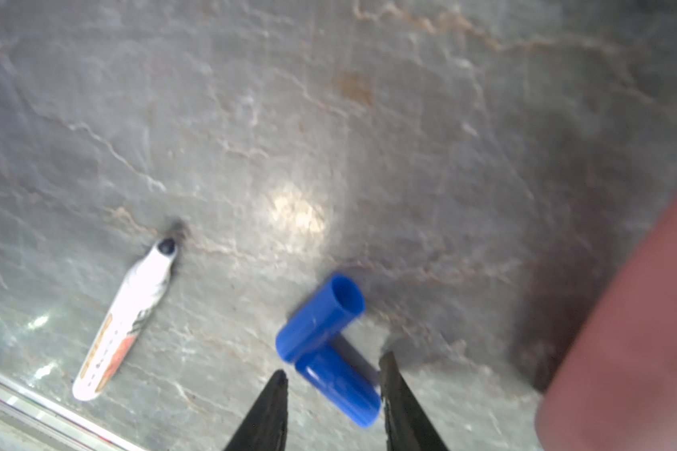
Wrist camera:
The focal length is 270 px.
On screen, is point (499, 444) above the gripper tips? No.
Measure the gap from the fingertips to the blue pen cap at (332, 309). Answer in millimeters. 31 millimeters.
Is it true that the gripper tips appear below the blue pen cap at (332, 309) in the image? Yes.
